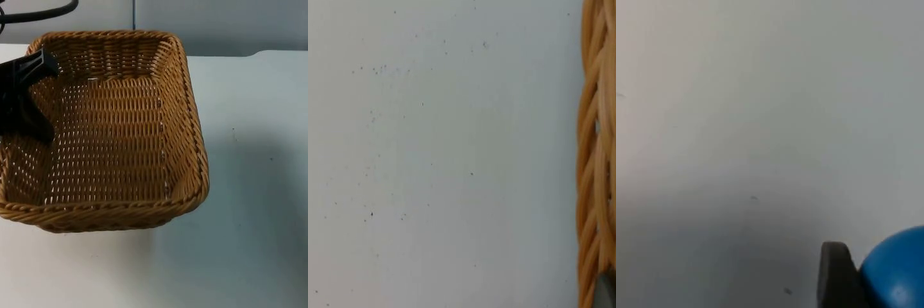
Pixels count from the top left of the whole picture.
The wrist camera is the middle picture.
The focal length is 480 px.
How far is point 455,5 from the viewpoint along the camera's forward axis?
217mm

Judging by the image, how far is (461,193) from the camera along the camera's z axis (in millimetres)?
224

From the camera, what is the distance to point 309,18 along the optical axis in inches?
7.39

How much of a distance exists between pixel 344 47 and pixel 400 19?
0.028 m

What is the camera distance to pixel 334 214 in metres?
0.193

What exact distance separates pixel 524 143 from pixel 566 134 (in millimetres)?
26

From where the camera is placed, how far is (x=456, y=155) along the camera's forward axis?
0.222 meters

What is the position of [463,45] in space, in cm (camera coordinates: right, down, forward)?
(0.1, -4.9, 21.8)

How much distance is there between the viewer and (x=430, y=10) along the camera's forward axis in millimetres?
212

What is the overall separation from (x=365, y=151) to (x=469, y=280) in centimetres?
8.0

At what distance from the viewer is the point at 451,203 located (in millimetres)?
222

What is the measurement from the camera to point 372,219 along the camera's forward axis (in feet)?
0.662

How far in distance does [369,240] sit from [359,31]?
3.37 inches

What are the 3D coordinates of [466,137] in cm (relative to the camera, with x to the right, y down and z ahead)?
(0.2, -0.8, 22.5)

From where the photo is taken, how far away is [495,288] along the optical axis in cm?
23.5

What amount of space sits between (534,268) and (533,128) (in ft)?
0.236

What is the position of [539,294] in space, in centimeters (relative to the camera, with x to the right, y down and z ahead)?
(4.0, 7.3, 24.9)

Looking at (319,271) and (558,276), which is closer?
(319,271)

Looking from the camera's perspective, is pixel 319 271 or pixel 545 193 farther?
pixel 545 193

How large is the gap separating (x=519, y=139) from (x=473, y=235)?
0.053 m
